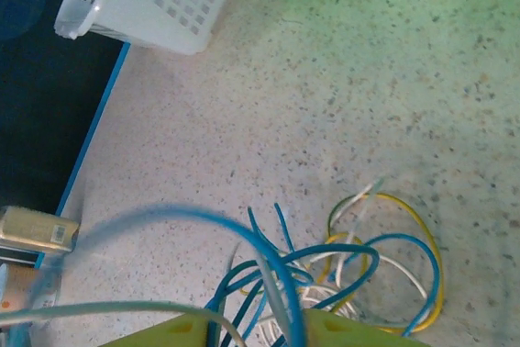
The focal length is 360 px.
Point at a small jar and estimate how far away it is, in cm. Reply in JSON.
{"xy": [16, 227], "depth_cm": 41.2}
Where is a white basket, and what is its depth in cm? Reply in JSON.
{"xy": [169, 9], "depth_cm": 29.9}
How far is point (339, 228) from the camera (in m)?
0.174
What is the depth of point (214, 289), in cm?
22.8
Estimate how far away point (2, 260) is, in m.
0.592
